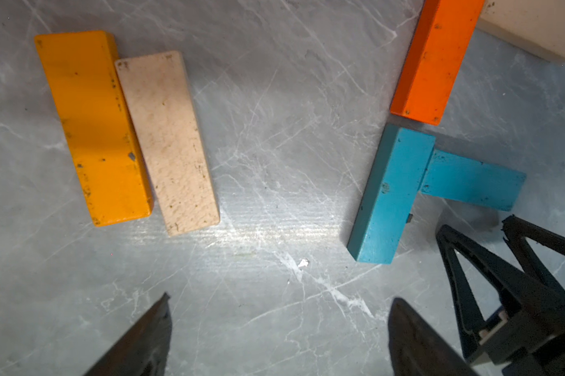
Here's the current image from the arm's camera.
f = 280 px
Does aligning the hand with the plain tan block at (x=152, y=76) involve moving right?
No.

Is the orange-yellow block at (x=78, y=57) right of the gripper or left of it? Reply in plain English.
To bring the tool in line with the orange-yellow block at (x=78, y=57), nudge it left.

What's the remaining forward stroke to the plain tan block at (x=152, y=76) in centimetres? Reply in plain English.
The along-axis distance from the fingertips to the plain tan block at (x=152, y=76) works out to 7.1 cm.

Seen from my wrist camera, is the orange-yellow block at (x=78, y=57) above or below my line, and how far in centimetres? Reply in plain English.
In the wrist view, the vertical jog that puts the tool tip in line with the orange-yellow block at (x=78, y=57) is 7.0 cm up.

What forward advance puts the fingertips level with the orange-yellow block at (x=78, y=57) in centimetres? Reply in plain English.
To be level with the orange-yellow block at (x=78, y=57), the gripper must still advance 6.6 cm.

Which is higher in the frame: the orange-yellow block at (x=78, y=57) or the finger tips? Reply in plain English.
In the frame, the orange-yellow block at (x=78, y=57) appears higher than the finger tips.

